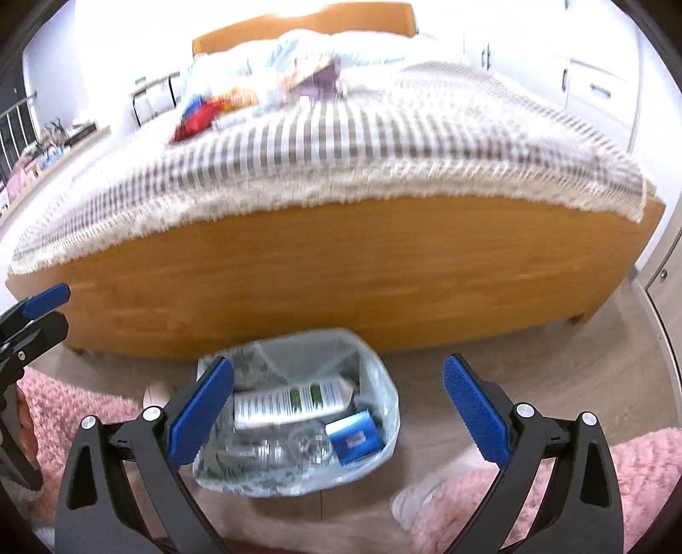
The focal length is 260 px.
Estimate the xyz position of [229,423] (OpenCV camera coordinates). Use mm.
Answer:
(-184, 237, 369)

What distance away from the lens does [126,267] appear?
0.266m

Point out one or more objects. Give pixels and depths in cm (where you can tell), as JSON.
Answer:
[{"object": "pink shaggy rug", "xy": [645, 468]}, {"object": "bin", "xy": [298, 336], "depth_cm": 35.8}, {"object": "red packet", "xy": [192, 121], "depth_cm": 23.8}]

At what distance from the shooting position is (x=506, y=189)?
203 mm

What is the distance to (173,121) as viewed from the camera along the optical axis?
0.558 meters

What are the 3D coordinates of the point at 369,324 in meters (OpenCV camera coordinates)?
(0.044, 0.060, 0.380)

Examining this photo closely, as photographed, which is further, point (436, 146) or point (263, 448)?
point (263, 448)

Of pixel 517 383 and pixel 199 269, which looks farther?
pixel 517 383

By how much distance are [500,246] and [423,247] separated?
0.100m

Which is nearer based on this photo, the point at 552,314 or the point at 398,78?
the point at 552,314

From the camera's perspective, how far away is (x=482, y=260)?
0.282m

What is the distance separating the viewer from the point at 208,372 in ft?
0.301

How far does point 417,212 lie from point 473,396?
0.186 metres

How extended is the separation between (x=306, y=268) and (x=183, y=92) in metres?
1.605

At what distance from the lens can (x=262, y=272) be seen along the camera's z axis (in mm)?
287

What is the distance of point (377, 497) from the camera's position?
329mm

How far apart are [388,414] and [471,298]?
198mm

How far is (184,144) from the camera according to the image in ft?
0.738
